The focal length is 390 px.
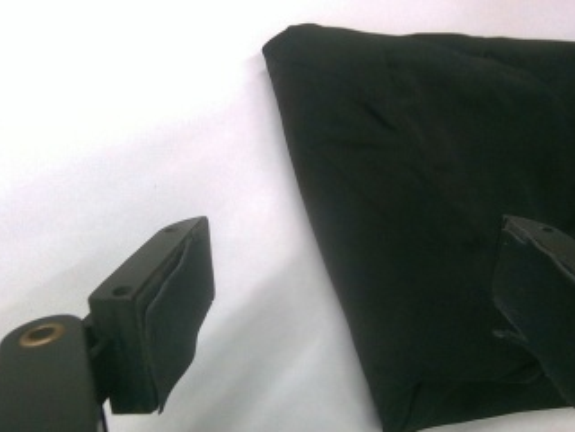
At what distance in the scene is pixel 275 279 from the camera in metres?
0.15

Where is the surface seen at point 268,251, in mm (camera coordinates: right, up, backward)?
(-7, -14, -156)

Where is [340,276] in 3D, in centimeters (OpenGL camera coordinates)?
(2.1, -2.3, -15.0)

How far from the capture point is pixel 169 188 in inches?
6.49

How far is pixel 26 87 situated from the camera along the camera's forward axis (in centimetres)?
18.3

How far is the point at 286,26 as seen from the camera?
23.1 centimetres

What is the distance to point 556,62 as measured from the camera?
23.3 cm

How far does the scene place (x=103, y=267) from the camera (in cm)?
14.5

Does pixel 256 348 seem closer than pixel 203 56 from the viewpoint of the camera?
Yes

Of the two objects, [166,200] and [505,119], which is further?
[505,119]

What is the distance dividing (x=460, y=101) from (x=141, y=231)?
17.4 centimetres

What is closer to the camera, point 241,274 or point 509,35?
point 241,274

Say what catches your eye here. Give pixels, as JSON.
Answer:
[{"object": "cloth", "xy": [491, 153]}]

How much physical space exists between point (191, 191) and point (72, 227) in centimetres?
4.5

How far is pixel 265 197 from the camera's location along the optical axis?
0.552 ft

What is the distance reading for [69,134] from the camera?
173 millimetres

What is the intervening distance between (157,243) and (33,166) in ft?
0.36

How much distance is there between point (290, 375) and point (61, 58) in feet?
0.59
